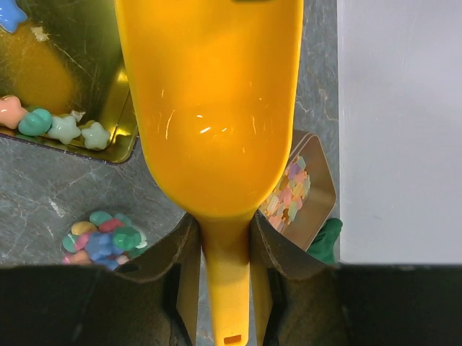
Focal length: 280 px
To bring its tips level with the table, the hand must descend 17.6 cm.
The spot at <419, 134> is 14.0 cm above the table.
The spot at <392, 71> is 8.8 cm above the table.
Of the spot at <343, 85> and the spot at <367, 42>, the spot at <367, 42> is higher.
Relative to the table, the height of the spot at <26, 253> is 0.0 cm.
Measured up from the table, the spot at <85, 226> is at 2.3 cm.
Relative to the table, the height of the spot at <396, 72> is 9.4 cm.
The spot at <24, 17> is 1.5 cm above the table.
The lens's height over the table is 27.5 cm.
